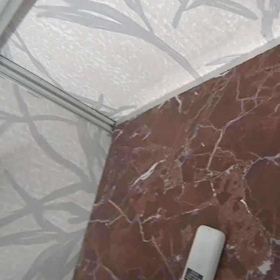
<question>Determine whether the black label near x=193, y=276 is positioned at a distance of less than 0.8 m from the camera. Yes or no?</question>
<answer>Yes.</answer>
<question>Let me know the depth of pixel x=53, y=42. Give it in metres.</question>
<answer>0.781 m.</answer>
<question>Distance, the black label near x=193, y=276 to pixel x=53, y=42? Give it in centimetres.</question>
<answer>59.6 cm.</answer>
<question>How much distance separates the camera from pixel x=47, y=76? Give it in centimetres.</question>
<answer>91.0 cm.</answer>
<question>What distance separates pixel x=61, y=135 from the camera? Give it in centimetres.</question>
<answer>95.7 cm.</answer>
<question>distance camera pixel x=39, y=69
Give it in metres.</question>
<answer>0.891 m.</answer>
